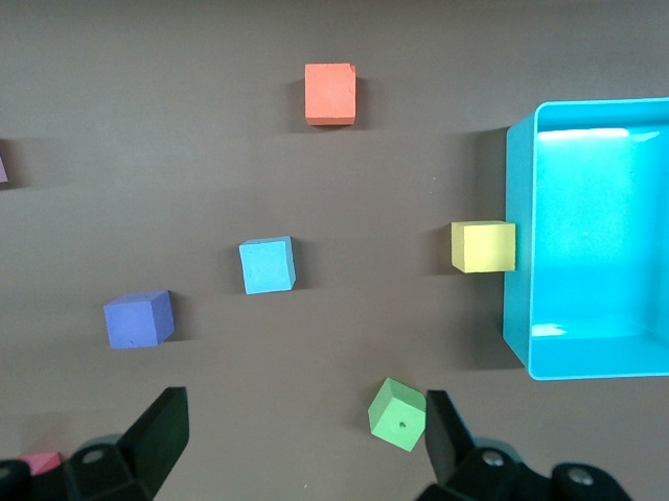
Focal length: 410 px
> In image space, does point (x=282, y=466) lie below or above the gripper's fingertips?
below
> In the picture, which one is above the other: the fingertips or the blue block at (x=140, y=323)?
the blue block at (x=140, y=323)
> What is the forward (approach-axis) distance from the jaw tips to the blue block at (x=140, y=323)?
13.6 in
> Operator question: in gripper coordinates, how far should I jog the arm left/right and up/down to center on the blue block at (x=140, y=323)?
left by 9.3 in / down by 2.8 in
